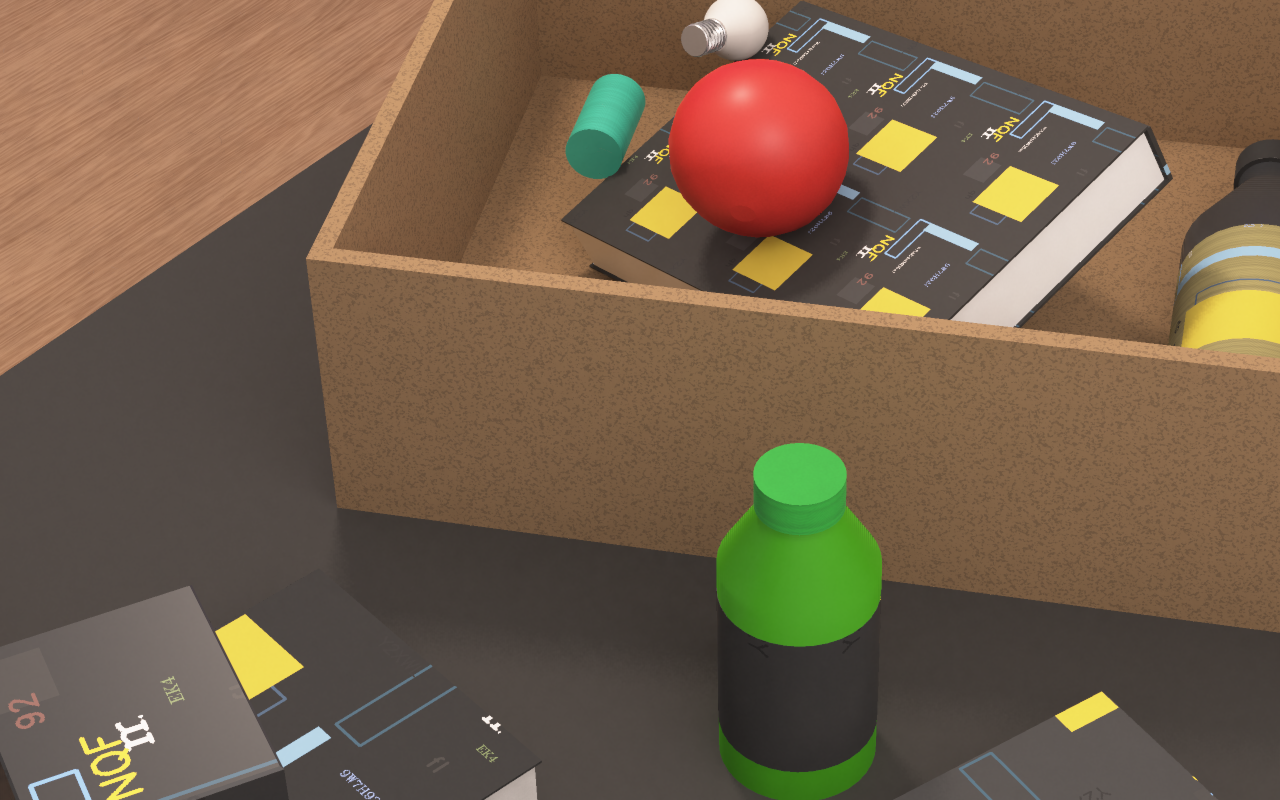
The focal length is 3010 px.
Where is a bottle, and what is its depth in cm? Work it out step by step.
Location: (798, 632)
Edges: (717, 621), (879, 621)
Span in pixels = 879 − 717 = 162 px
Actual span ≈ 5.3 cm
Depth = focal length × actual span / span in pixels = 3010 × 5.3 / 162 = 98.5 cm
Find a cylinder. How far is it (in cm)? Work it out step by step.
Location: (605, 126)
Edges: (579, 115), (631, 137)
Span in pixels = √((631 − 579)² + (137 − 115)²) = 56 px
Actual span ≈ 2.3 cm
Depth = focal length × actual span / span in pixels = 3010 × 2.3 / 56 = 123.6 cm
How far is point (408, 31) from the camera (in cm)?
258.3
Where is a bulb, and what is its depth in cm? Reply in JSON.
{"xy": [728, 30], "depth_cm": 123.6}
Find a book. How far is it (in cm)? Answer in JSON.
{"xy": [915, 193], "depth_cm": 114.5}
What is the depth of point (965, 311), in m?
1.092
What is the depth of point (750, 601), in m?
0.975
